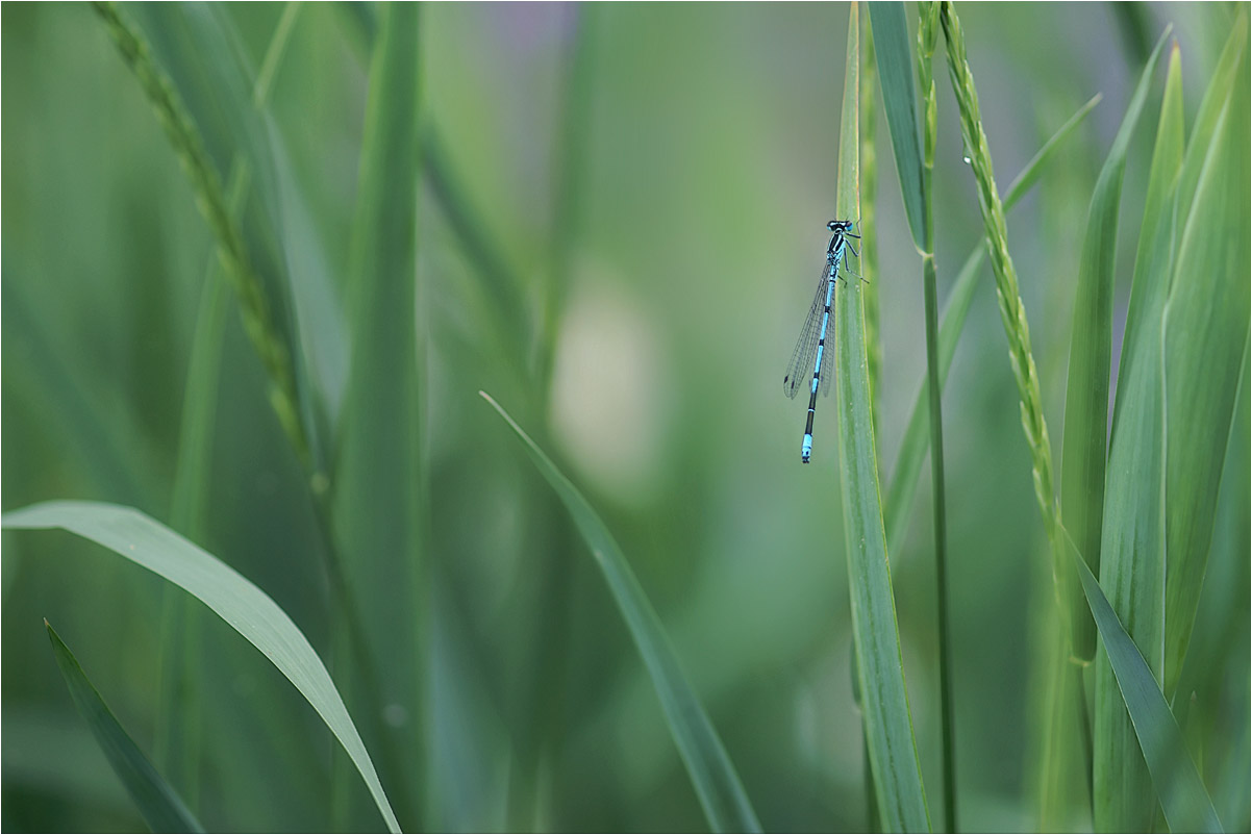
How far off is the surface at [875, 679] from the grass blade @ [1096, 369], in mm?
roughly 54 millimeters
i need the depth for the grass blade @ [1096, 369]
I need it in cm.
roughly 11.4 centimeters
